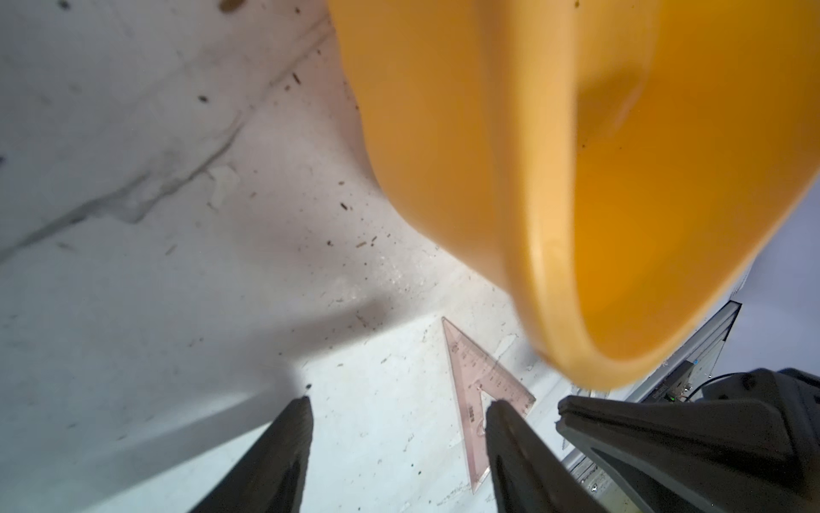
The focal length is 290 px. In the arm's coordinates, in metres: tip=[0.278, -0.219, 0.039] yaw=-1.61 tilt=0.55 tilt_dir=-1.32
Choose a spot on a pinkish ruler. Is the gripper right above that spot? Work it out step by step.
Pinkish ruler: pixel (482, 380)
Where the gripper would land: (374, 372)
Error right in the image: about 0.063 m
Error up in the image: about -0.033 m
Image right, in the arm's axes = (cos(yaw), sin(yaw)) = (cos(-1.61), sin(-1.61)) = (-0.039, -0.999)
Image up, in the arm's axes = (-sin(yaw), cos(yaw)) = (0.999, -0.039)
Move = error right * image right + error up * image up = 0.063 * (-0.039, -0.999) + (-0.033) * (0.999, -0.039) = (-0.035, -0.062) m
New position = tip + move = (0.278, -0.219) + (-0.035, -0.062) = (0.243, -0.281) m
Length of the move = sqrt((-0.035)^2 + (-0.062)^2) = 0.071 m
Lined up (within 0.02 m)? 0.071 >= 0.02, so no
